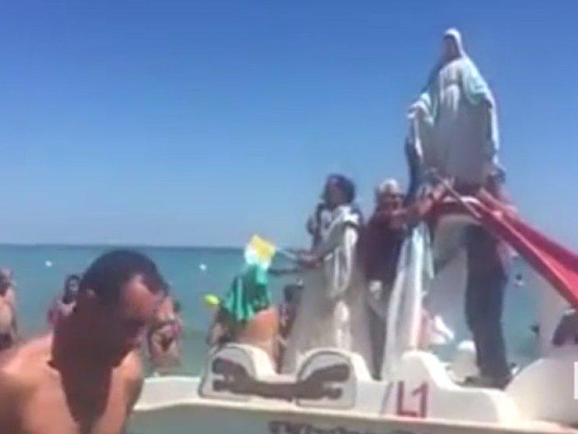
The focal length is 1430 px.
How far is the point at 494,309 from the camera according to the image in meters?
7.52

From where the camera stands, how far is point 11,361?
10.0ft

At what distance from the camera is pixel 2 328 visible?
526 inches

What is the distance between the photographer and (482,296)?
7.57 metres

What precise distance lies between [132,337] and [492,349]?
15.9 feet

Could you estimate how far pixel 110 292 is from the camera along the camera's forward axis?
9.69ft

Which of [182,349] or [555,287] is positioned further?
[182,349]

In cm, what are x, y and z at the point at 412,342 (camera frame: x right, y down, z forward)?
(64, 65, 738)

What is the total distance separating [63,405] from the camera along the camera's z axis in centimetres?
309

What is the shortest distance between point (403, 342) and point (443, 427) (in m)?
0.71

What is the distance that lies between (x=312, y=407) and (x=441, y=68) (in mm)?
1913

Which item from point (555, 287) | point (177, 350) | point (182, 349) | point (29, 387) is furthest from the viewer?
point (182, 349)

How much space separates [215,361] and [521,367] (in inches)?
67.7

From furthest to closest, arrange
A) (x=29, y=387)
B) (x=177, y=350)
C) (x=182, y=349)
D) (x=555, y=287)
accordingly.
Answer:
(x=182, y=349) → (x=177, y=350) → (x=555, y=287) → (x=29, y=387)

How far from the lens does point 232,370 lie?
25.7 feet

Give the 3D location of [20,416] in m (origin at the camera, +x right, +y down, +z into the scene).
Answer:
(-0.56, 0.42, 3.01)

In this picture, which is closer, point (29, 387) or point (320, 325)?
point (29, 387)

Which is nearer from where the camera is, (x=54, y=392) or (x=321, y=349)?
(x=54, y=392)

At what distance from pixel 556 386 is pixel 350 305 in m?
1.41

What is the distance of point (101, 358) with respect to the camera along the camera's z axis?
306 cm

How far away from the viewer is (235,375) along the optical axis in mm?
7809

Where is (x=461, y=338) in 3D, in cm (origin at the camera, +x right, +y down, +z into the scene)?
(96, 68, 798)

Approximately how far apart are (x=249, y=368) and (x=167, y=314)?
18.3 feet
